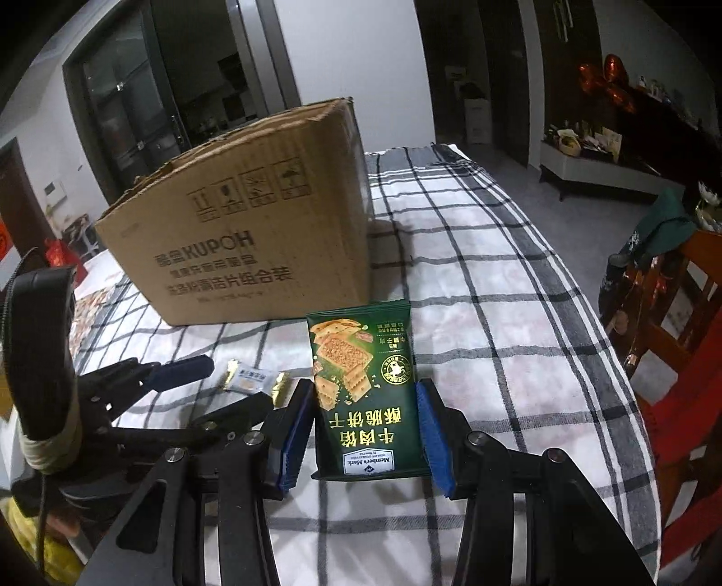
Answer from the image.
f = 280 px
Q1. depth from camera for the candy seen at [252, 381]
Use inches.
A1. 7.3 in.

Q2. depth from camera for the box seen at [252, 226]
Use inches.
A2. 6.2 in.

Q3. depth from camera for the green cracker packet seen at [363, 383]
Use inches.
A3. 4.6 in.

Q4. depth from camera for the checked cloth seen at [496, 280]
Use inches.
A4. 8.6 in.

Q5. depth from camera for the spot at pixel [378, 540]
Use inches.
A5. 4.3 in.

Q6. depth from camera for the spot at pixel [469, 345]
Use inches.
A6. 7.2 in.

